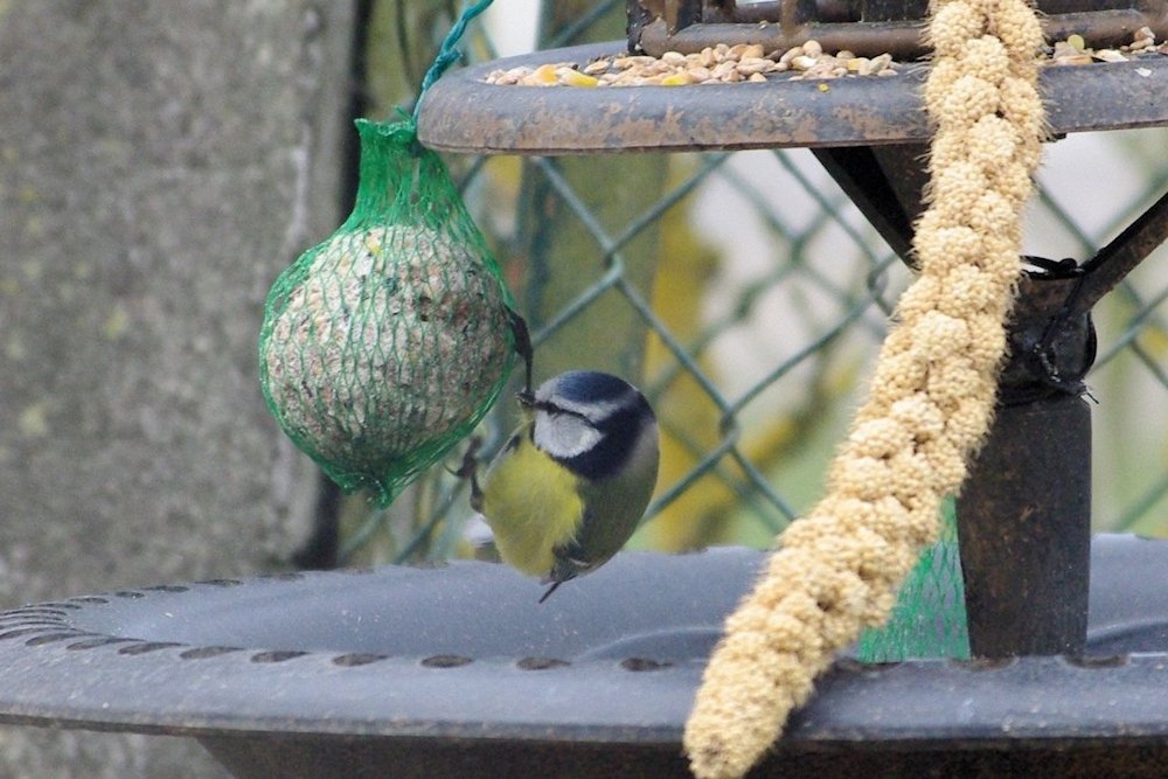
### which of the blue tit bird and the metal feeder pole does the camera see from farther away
blue tit bird

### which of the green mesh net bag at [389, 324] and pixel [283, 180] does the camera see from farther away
pixel [283, 180]

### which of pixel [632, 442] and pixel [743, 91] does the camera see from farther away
pixel [632, 442]

